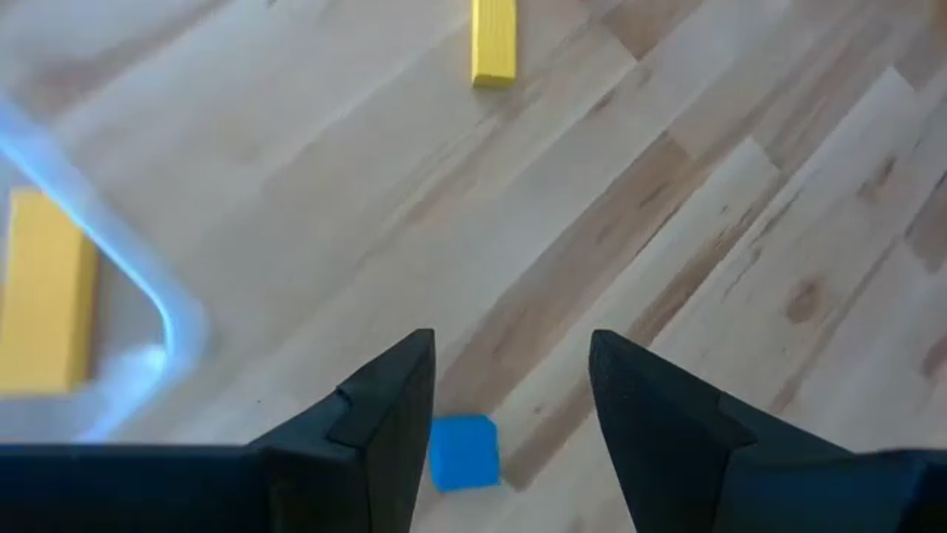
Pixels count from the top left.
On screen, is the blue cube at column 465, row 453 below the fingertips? Yes.
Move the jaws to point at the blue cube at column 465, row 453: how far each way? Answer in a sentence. Slide 1.6 cm to the left and 11.2 cm down.
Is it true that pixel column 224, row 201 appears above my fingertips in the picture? Yes.
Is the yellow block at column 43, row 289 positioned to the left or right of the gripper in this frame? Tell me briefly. Left, no doubt.
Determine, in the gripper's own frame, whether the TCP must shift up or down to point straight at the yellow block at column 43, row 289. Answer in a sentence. To aim directly at the yellow block at column 43, row 289, the end effector must shift, in its own frame, down.
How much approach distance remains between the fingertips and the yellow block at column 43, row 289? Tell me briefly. 10.1 cm along the approach axis.
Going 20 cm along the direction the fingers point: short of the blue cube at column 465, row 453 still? no
